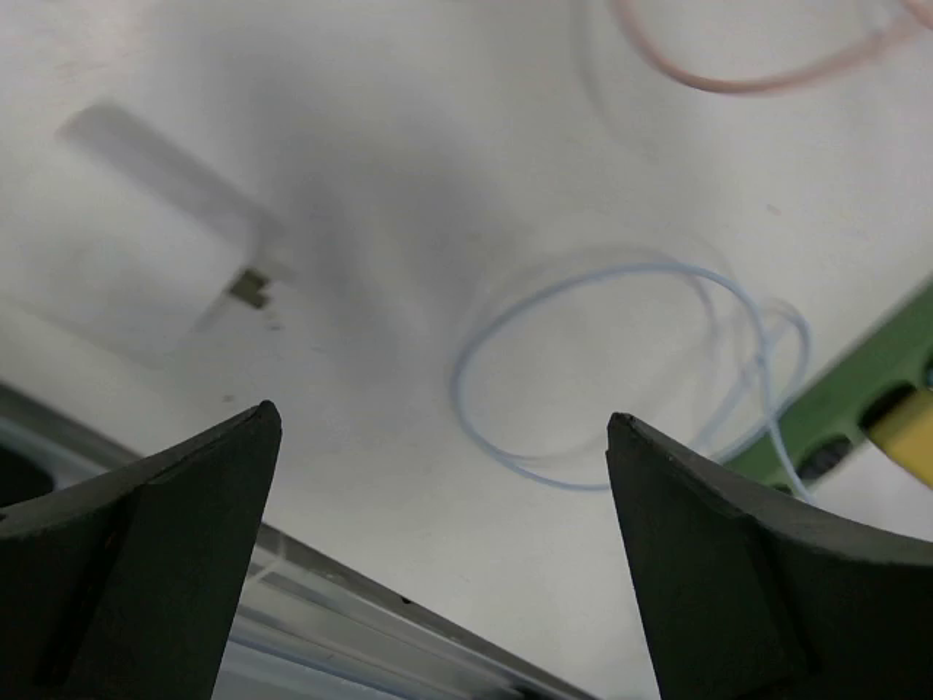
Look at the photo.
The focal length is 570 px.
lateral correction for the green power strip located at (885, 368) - right
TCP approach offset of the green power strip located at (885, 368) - 0.12m
